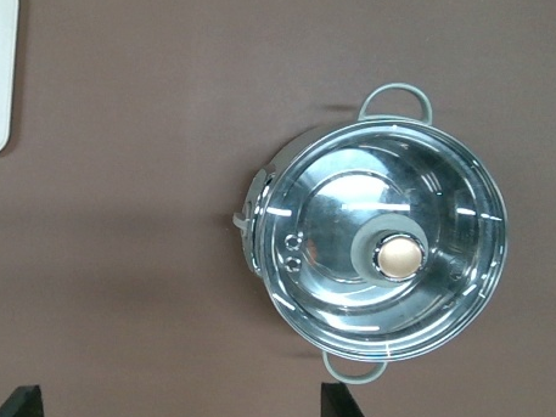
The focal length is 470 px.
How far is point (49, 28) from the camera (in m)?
0.568
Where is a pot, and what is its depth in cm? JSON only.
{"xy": [380, 248], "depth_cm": 41.0}
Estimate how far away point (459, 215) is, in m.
0.508
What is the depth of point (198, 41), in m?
0.564
